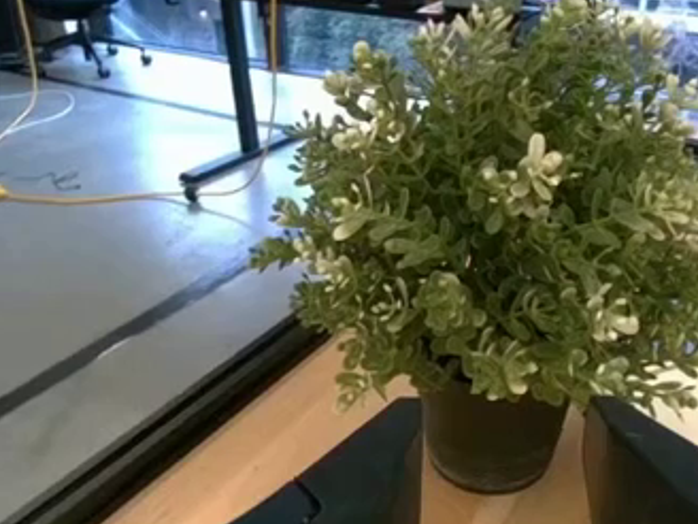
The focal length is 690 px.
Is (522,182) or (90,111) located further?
(90,111)

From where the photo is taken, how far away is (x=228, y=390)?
0.380m

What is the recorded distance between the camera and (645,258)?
22.1 cm

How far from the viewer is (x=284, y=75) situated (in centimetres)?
369.9

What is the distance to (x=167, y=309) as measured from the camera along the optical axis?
2046 millimetres

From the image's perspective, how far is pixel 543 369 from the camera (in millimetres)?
217

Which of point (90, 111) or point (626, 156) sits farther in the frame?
point (90, 111)

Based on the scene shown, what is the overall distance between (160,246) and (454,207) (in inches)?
88.30

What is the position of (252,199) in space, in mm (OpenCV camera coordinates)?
(-356, -234, 2718)

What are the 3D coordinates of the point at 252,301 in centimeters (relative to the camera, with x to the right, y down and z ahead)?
(-27.5, 11.8, 207.0)

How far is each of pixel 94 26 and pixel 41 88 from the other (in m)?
0.502

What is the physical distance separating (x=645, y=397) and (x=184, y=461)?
22.9 cm

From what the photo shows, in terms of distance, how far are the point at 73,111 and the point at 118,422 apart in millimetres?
2471

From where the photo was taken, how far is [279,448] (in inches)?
13.99

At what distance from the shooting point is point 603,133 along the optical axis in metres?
0.237

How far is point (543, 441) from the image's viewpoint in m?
0.309

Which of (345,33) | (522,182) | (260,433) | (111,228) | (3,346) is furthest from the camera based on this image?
(345,33)

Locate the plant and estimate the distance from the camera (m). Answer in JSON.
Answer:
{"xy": [516, 216], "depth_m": 0.226}
